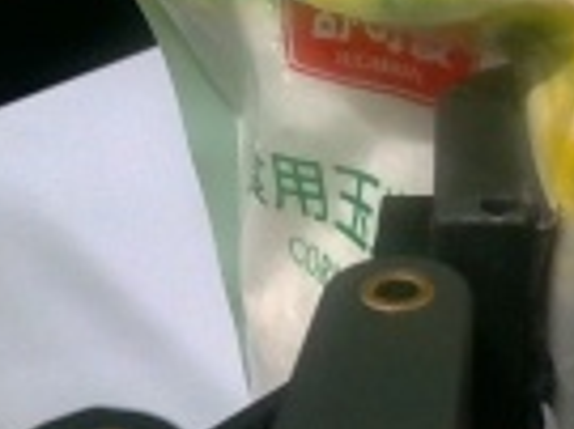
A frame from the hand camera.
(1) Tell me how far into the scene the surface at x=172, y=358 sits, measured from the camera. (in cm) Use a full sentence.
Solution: The surface at x=172, y=358 appears at a camera distance of 49.7cm.
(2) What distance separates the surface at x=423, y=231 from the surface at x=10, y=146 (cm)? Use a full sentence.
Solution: The surface at x=423, y=231 and the surface at x=10, y=146 sit about 61.7cm from each other.
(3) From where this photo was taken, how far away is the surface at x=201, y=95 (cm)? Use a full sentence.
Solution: Judging by eye, the surface at x=201, y=95 is 18.5cm from the camera.
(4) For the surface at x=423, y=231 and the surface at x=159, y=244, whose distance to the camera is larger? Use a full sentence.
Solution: Between the surface at x=159, y=244 and the surface at x=423, y=231, the one that lies farther from the camera is the surface at x=159, y=244.
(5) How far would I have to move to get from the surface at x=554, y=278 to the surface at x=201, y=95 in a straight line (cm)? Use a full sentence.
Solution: A string stretched from the surface at x=554, y=278 to the surface at x=201, y=95 would measure 11.4cm.
